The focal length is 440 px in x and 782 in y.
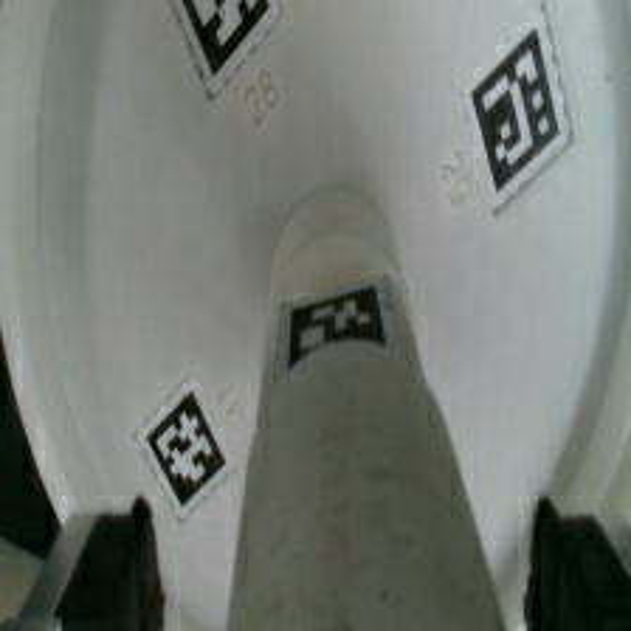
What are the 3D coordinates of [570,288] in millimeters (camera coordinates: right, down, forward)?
(81, -4, 145)

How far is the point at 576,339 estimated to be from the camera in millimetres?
149

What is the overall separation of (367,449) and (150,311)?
4.00 inches

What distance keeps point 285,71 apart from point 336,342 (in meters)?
0.061

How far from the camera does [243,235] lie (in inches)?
5.56

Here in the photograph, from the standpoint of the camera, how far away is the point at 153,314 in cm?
14.7

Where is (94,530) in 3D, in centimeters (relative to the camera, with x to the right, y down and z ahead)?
(-3.9, 2.2, 7.8)

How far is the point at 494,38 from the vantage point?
128mm

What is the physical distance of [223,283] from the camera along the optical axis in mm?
145

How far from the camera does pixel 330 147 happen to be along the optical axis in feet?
0.443

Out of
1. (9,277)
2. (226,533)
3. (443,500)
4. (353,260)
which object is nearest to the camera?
(443,500)

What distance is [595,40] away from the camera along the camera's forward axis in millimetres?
128

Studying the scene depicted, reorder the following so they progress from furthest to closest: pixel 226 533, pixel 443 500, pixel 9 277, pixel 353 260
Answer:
pixel 226 533
pixel 9 277
pixel 353 260
pixel 443 500

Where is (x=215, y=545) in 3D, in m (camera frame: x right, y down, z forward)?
(-0.039, 0.050, 0.168)

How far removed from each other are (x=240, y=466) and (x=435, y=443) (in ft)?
0.333

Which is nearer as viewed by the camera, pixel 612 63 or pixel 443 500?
pixel 443 500

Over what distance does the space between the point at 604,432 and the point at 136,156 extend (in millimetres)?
162

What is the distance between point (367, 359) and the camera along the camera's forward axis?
0.083 m

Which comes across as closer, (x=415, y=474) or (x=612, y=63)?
(x=415, y=474)

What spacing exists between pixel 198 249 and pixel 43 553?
0.100m

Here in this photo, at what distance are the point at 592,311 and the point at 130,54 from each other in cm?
15.1

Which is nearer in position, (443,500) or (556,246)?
(443,500)

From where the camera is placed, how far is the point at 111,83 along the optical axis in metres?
0.131
